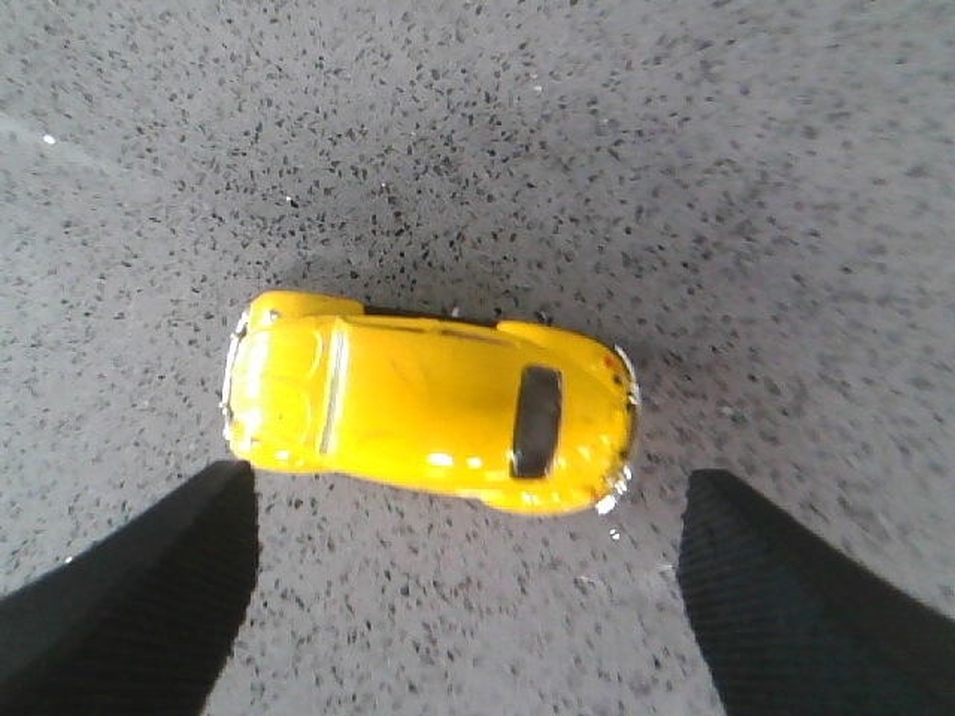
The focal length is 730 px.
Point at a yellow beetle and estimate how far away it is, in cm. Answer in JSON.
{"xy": [512, 413], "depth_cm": 17.1}
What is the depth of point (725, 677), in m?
0.10
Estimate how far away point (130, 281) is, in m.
0.23
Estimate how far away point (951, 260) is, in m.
0.19
